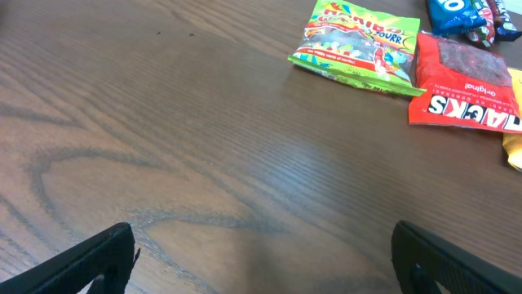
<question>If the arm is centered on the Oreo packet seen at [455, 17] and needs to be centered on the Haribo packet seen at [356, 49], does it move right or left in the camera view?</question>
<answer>Left</answer>
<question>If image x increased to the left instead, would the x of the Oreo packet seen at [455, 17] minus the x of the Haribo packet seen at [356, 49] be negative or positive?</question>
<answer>Negative</answer>
